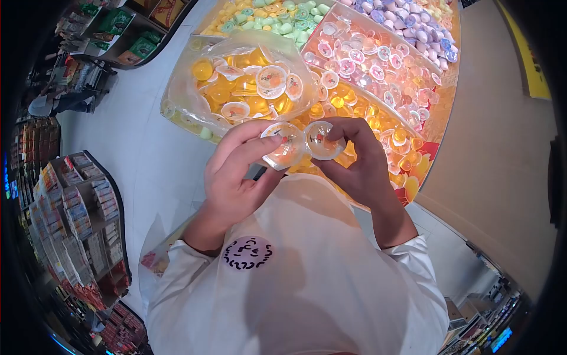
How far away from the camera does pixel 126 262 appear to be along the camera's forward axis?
1.907 meters

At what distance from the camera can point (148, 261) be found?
2.341 feet

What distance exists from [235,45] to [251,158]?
0.248 metres

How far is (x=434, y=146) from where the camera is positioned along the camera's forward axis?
0.375 m

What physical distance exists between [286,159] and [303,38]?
50.1 centimetres

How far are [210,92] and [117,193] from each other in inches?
92.99

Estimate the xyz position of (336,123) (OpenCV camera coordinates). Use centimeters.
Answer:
(5.7, -6.5, 19.2)

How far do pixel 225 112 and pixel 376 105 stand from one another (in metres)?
0.411

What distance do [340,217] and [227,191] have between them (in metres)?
0.225

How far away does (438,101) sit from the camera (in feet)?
1.260

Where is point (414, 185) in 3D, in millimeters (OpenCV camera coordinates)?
(357, 10, 410)

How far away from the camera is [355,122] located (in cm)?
18.1

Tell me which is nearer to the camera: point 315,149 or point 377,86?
point 315,149

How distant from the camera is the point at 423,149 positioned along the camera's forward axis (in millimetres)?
417

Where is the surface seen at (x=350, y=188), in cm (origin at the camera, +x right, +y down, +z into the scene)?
(8.0, 0.8, 21.4)

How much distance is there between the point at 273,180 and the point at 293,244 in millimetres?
112

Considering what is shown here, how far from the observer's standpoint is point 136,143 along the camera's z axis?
1.422 metres

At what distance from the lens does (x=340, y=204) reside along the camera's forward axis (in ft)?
1.128

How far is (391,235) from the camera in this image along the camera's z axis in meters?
0.285

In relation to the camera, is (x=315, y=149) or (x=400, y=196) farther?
(x=400, y=196)
